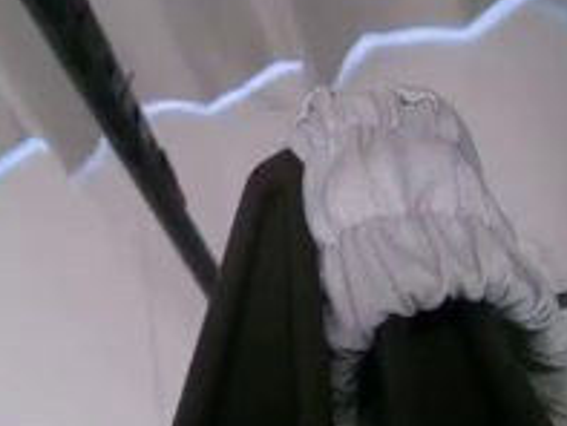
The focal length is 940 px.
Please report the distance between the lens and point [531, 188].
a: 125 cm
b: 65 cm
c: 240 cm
a
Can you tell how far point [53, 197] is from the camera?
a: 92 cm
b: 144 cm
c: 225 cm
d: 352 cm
b
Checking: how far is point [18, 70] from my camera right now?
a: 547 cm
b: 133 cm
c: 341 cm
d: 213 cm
b
